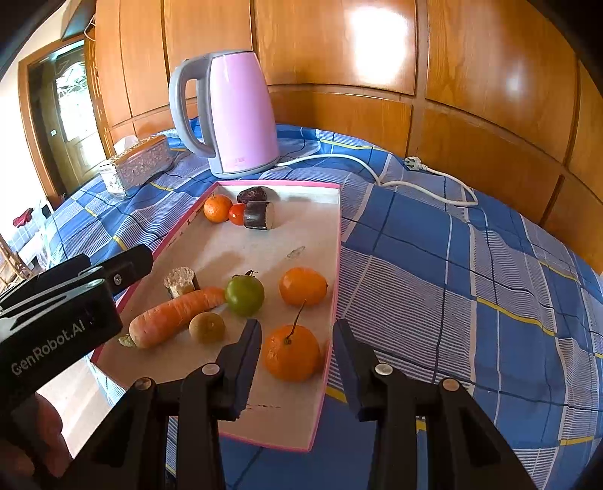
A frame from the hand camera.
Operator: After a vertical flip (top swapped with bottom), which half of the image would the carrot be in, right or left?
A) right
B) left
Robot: B
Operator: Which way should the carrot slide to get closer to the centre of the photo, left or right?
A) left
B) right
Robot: B
